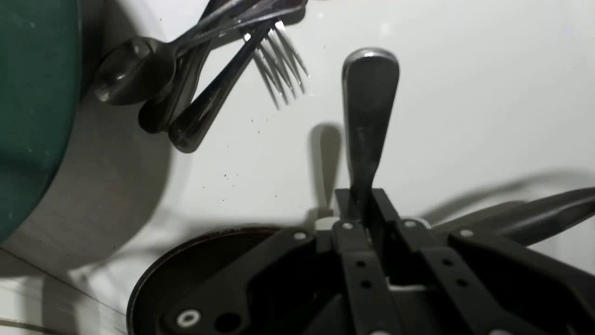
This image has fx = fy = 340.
Question: Is the gap between the camera and the pan at <195, 269> smaller than 0.5 meters? Return a boolean.
Answer: true

Question: Looking at this photo, is the surface at <457, 79> farther from the camera than the surface at <436, 263>? Return a boolean.
Answer: true

Question: Not the pixel distance, the real one: how far is the surface at <436, 263> from the pan at <195, 269>? I need it in m. A rough figure will do.
Answer: ~0.19 meters

